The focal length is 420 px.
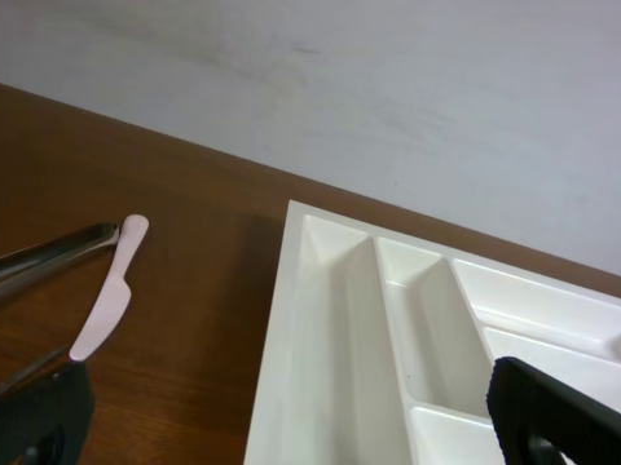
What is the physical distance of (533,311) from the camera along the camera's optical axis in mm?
470

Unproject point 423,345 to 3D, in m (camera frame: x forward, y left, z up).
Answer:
(0.388, -0.103, -0.104)

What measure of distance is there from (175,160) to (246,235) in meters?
0.17

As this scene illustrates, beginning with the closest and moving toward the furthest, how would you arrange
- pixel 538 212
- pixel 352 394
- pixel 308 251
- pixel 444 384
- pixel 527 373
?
1. pixel 527 373
2. pixel 352 394
3. pixel 444 384
4. pixel 308 251
5. pixel 538 212

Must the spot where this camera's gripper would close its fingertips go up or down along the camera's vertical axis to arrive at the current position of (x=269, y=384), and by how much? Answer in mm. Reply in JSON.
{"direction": "down", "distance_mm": 52}

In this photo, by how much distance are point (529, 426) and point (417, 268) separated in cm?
37.0

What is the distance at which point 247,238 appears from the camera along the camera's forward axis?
445mm

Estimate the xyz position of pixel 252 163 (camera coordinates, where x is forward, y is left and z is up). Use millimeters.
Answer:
(615, 85, 102)

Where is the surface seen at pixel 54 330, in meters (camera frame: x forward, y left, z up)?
(0.278, 0.175, -0.067)

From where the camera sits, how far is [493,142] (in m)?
0.60

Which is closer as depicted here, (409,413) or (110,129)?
(409,413)

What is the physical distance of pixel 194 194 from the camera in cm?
48.9

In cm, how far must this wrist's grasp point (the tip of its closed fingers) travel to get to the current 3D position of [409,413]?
18.9

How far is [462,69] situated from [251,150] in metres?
0.31

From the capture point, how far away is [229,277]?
0.38 m

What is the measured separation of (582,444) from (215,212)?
0.43 metres

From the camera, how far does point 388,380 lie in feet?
0.92

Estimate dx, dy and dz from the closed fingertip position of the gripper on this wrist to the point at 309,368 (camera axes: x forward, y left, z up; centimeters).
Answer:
(22.5, -0.4, -7.0)

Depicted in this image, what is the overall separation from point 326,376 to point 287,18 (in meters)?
0.44

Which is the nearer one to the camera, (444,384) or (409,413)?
(409,413)

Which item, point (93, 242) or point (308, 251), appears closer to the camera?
point (93, 242)

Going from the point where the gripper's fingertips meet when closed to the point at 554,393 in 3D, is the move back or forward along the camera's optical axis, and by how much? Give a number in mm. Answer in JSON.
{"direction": "back", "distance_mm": 20}

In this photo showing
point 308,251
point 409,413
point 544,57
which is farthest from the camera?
point 544,57

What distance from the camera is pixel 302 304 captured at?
1.252 feet

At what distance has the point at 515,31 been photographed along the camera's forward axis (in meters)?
0.53

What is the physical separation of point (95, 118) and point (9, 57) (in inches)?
5.79

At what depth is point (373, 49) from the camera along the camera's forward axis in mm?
548
